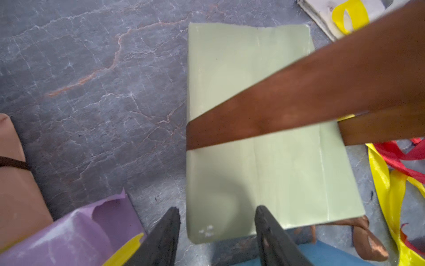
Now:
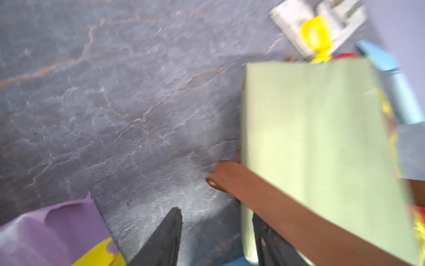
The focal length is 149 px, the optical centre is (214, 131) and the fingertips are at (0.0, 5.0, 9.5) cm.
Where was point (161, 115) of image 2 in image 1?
[183, 116]
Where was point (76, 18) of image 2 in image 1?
[107, 28]
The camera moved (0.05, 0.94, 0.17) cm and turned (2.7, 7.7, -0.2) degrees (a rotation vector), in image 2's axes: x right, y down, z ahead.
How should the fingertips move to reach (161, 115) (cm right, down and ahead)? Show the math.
Same point in image 1: (183, 116)
Lens distortion: small
Without the rotation = (183, 116) rotated by (-2.7, -7.7, 0.2) degrees = (162, 122)
Parallax in y = 122 - 115 = 7 px, too small to triangulate
Depth ≈ 18.1 cm
Right of the camera = (x - centre x) × depth / focal length = (161 - 214) × 18.1 / 149 = -6.4 cm
Down from the camera = (y - centre y) × depth / focal length = (115 - 131) × 18.1 / 149 = -1.9 cm
Offset = (right, down, depth) - fingertips = (-6.4, -1.9, 18.1) - (0.0, 5.0, 9.5) = (-6.4, -6.9, 8.6) cm
Would the fingertips close on that exact spot? no
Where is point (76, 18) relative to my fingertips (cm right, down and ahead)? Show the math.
Same point in image 1: (107, 28)
Lens distortion: small
Without the rotation = (107, 28) rotated by (-2.7, -7.7, 0.2) degrees = (78, 27)
Parallax in y = 27 - 18 = 9 px, too small to triangulate
Depth ≈ 17.9 cm
Right of the camera ≈ -16.6 cm
Down from the camera ≈ -12.6 cm
Offset = (right, down, depth) - fingertips = (-16.6, -12.6, 17.9) - (0.0, 5.0, 9.5) = (-16.6, -17.6, 8.4) cm
Would the fingertips close on that exact spot? no
